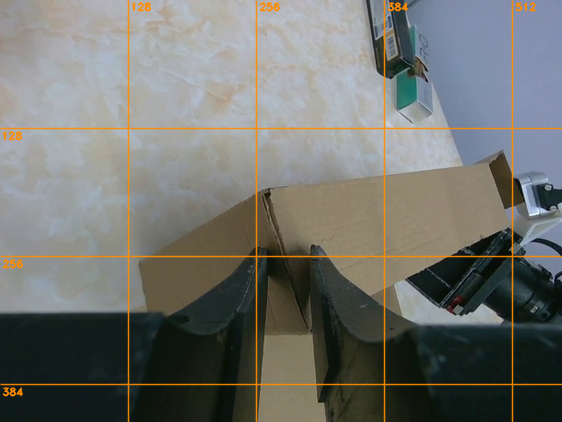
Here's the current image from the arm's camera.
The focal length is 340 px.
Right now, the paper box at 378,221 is 0.063 m from the gripper tips.
